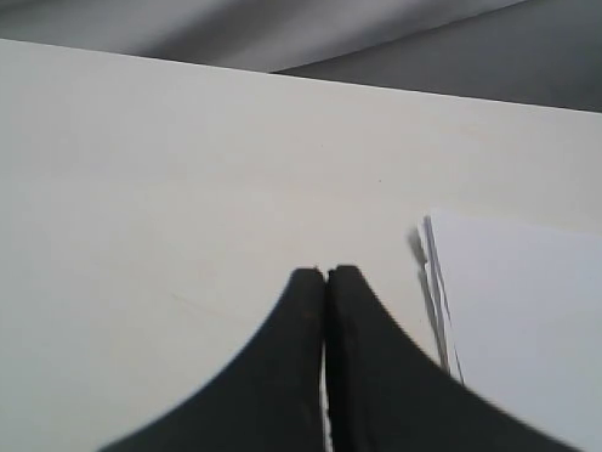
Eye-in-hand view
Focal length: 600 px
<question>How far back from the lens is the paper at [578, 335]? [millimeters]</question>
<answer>382 mm</answer>
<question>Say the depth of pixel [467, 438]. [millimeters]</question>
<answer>62 mm</answer>
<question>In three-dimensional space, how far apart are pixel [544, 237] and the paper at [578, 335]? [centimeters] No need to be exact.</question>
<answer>10 cm</answer>
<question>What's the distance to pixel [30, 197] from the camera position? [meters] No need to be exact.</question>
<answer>0.43 m</answer>
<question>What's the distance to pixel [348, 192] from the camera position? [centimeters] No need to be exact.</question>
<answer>48 cm</answer>
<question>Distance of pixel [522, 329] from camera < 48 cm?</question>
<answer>yes</answer>
